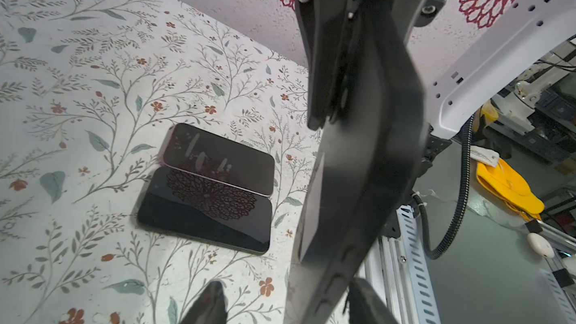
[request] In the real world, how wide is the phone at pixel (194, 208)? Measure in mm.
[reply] 69 millimetres
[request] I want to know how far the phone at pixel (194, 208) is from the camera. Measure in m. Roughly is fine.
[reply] 0.31 metres
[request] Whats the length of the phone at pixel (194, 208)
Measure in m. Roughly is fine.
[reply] 0.15 metres
